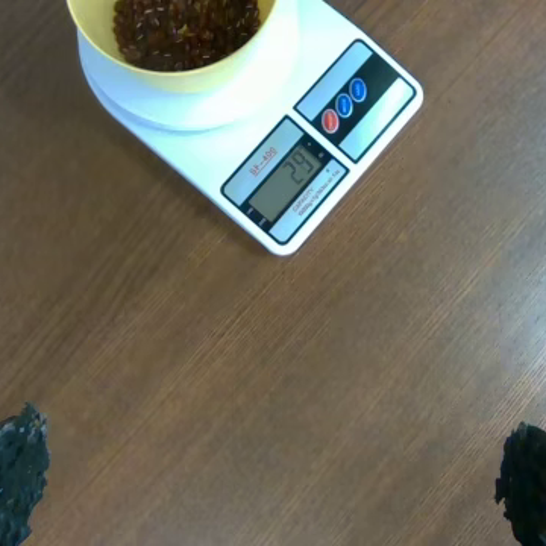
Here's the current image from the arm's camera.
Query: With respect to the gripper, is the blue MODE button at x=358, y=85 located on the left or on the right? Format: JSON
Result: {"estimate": "right"}
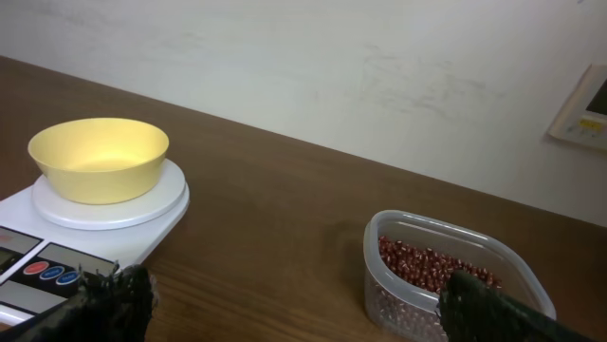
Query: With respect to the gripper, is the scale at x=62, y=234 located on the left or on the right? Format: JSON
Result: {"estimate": "left"}
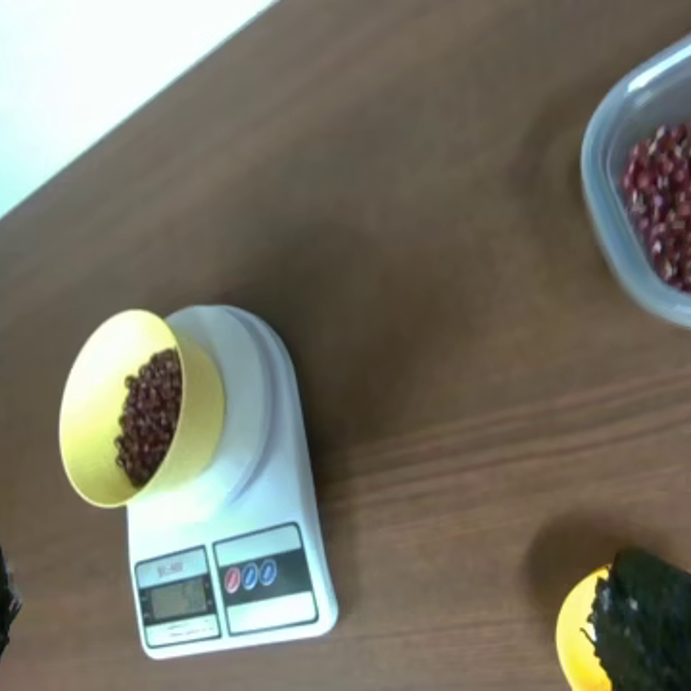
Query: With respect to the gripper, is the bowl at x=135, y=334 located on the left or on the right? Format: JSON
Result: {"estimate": "left"}
